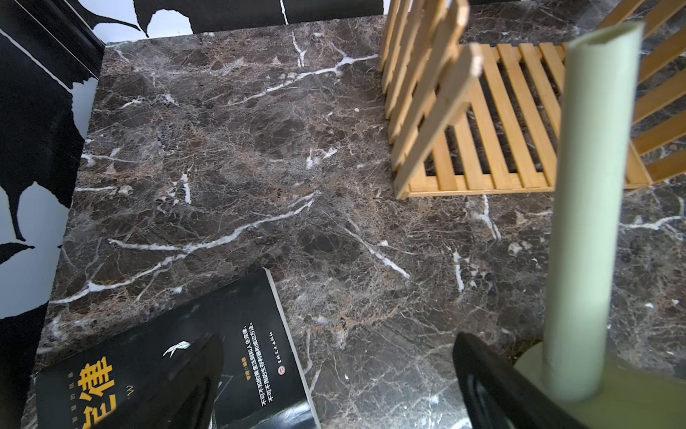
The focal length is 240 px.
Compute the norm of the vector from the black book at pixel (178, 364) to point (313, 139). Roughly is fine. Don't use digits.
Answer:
Twenty-seven centimetres.
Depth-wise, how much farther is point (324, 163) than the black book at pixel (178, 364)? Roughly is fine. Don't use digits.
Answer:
Twenty-two centimetres.
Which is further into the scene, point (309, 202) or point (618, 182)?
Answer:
Point (309, 202).
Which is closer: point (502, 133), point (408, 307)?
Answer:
Point (408, 307).
